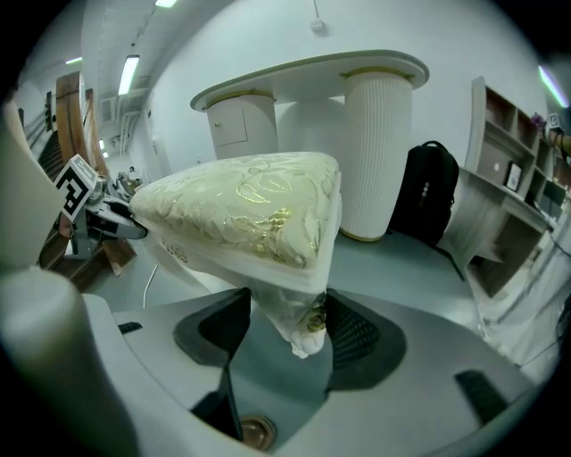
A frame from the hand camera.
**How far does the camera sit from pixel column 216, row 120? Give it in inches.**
20.6 inches

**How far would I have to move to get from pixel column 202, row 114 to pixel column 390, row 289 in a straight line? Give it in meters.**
2.152 meters

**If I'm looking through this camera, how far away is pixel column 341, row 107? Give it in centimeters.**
65.5 centimeters

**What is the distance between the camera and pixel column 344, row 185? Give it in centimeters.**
57.2 centimeters

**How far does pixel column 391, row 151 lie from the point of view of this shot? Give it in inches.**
14.5 inches

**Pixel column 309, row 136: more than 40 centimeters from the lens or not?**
yes

